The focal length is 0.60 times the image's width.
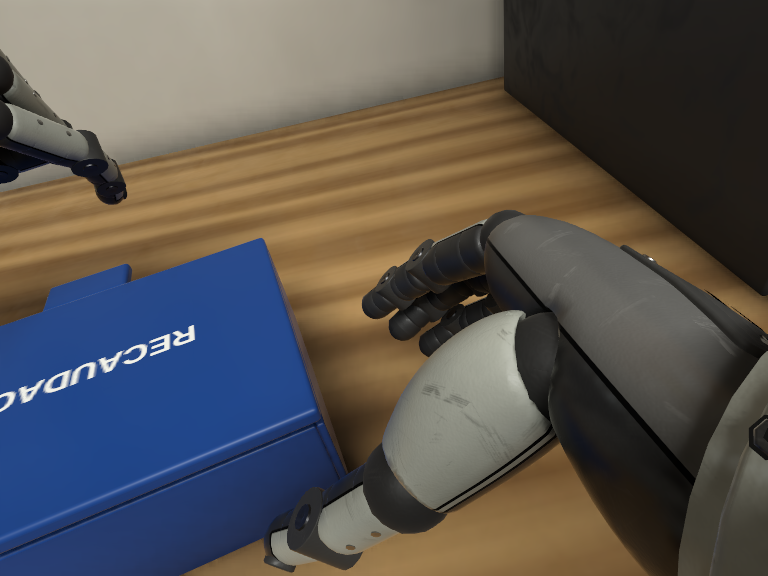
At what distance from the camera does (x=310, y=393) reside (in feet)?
0.518

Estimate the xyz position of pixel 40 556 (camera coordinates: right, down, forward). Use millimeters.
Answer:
(-106, 83, 145)

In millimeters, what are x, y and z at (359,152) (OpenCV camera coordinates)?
(-24, -130, 450)

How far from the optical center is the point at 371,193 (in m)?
0.384

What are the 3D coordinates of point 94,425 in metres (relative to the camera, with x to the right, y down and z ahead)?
(-0.101, 0.048, 0.163)

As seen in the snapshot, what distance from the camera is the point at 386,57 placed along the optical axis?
0.518 meters

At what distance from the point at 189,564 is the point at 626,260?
0.184m

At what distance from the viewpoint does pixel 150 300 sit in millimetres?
215

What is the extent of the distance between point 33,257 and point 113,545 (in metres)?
0.341

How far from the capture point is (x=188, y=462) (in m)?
0.146

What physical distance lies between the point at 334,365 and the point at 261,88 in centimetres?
39.2

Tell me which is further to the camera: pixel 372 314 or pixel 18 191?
pixel 18 191

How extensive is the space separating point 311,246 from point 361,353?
117 mm

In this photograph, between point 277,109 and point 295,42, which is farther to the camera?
point 277,109

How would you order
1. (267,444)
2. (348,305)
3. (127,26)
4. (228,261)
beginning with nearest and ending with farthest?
(267,444), (228,261), (348,305), (127,26)

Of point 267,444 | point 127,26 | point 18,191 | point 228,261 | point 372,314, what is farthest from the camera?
point 18,191

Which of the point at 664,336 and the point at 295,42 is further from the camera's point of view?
the point at 295,42

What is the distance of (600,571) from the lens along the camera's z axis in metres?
0.156

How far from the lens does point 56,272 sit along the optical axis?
0.372 meters

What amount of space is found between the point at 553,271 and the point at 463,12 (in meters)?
0.515

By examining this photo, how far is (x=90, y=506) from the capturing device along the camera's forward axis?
0.141 metres

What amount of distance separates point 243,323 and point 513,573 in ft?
0.442

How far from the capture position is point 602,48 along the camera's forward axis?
0.314 meters
